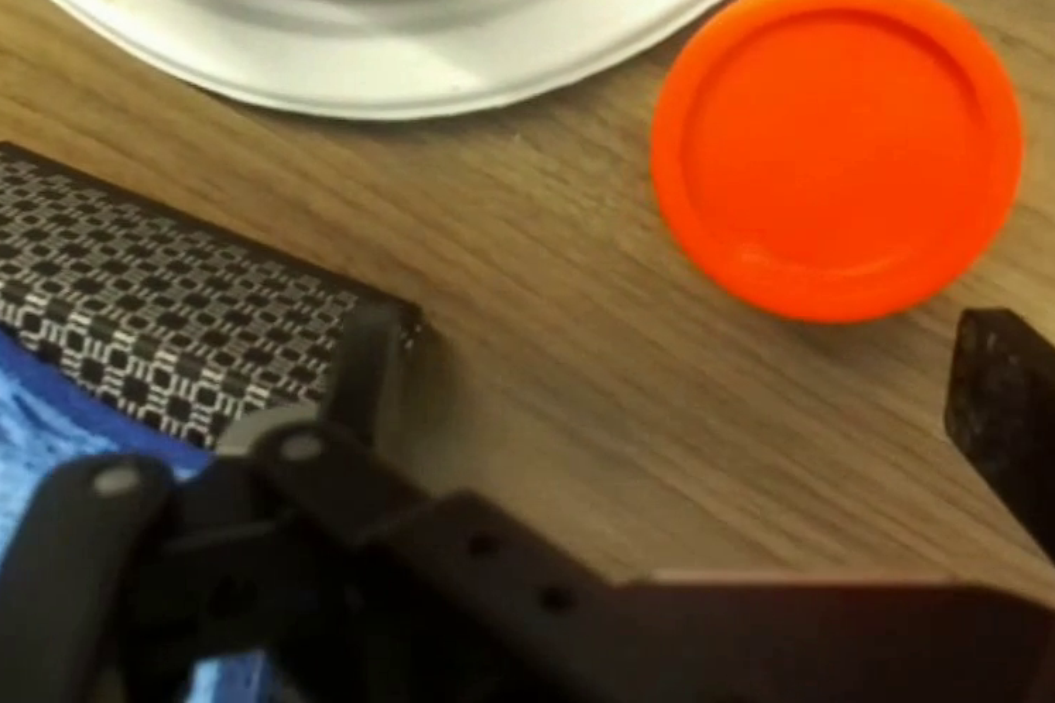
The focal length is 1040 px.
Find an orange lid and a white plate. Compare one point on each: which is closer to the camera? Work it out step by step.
Orange lid: pixel (839, 133), depth ≈ 15.3 cm
White plate: pixel (338, 23), depth ≈ 20.5 cm
Comparison: 15.3 < 20.5
Closer: orange lid
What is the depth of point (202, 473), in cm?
11.8
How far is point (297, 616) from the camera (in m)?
0.12
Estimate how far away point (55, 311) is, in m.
0.18
